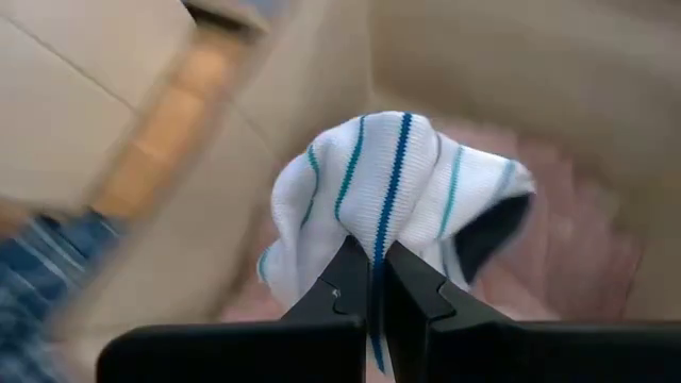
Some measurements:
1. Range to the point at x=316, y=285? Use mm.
72 mm
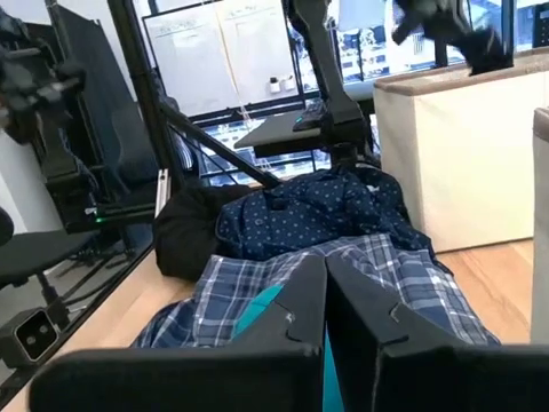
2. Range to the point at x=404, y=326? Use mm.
64 mm
